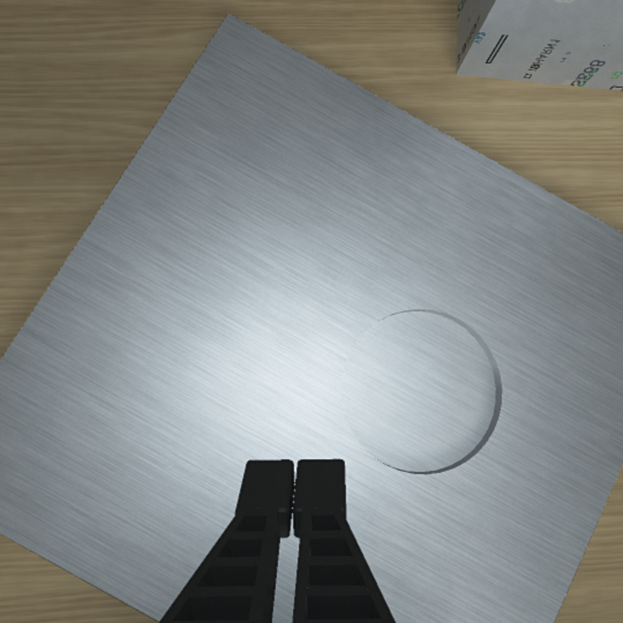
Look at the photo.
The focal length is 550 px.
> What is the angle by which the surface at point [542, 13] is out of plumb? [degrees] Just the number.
0
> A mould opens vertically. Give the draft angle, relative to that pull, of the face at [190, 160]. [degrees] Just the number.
90
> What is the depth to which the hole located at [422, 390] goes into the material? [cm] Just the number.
0.5
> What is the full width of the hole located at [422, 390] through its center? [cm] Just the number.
5.2
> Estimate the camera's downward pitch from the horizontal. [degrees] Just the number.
82
